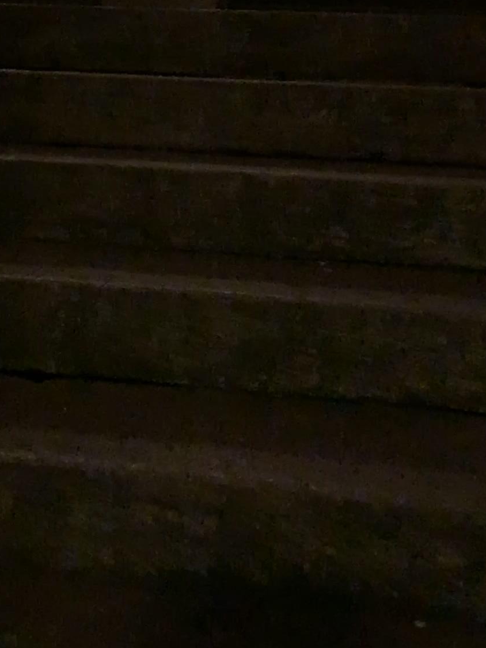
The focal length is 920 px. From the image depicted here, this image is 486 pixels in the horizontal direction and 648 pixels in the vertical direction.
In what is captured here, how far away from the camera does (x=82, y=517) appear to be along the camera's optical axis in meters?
1.24

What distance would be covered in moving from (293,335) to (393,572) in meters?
0.42

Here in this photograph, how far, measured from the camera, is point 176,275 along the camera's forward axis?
158cm

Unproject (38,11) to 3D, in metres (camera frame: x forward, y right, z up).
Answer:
(2.43, -0.56, 0.86)

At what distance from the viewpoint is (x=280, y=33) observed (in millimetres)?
2293

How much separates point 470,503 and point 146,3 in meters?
2.99

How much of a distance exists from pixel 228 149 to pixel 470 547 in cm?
103

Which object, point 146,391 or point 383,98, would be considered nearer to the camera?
point 146,391

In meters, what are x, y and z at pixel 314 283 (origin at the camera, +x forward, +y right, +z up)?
(1.55, 0.12, 0.07)

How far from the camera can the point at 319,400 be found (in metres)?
1.49

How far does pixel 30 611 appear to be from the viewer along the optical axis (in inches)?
46.3

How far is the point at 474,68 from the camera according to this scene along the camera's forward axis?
2.16 metres

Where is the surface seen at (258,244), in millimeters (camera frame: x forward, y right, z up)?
(1759, 31, 152)

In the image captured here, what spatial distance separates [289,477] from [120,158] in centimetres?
90

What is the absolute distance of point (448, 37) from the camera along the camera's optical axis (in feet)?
7.43

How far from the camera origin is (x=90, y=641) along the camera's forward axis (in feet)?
3.71

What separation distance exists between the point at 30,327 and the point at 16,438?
0.28 meters

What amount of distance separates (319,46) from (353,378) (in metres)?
1.09

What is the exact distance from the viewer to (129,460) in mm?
1242

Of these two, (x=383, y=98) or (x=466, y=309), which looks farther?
(x=383, y=98)
